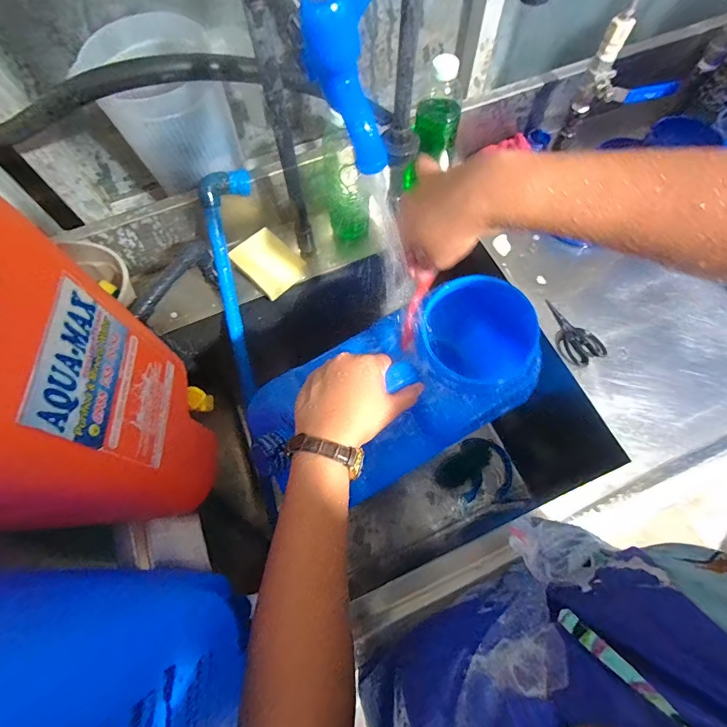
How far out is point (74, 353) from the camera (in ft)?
0.851

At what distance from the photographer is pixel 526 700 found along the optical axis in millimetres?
203

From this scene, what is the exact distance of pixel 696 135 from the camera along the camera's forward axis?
2.176 feet

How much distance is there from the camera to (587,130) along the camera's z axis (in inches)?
27.83

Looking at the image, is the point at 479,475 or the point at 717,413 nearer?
the point at 717,413

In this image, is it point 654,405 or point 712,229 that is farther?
point 654,405

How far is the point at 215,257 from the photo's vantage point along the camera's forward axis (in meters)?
0.549

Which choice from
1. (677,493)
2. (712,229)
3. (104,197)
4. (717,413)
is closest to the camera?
(712,229)

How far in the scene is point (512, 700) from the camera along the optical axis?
20.5 cm

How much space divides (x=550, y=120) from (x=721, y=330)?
1.404 ft

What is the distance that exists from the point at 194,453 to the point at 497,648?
32.4cm

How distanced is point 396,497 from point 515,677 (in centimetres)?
60.4

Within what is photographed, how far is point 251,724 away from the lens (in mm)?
248

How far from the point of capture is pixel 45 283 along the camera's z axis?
0.242m

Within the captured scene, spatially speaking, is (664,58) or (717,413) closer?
(717,413)

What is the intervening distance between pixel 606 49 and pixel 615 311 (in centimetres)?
34.5

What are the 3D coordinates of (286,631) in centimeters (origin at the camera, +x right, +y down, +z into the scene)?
(-5.0, 17.6, 25.5)

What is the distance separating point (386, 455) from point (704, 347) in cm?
48.2

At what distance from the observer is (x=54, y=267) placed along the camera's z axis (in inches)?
9.85

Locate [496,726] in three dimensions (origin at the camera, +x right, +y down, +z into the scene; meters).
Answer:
(0.067, 0.184, 0.197)

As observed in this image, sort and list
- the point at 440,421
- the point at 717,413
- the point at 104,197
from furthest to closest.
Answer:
the point at 104,197 → the point at 717,413 → the point at 440,421

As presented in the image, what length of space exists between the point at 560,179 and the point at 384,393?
0.687 ft

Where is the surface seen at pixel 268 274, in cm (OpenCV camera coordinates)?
(-14.0, -13.0, 57.0)
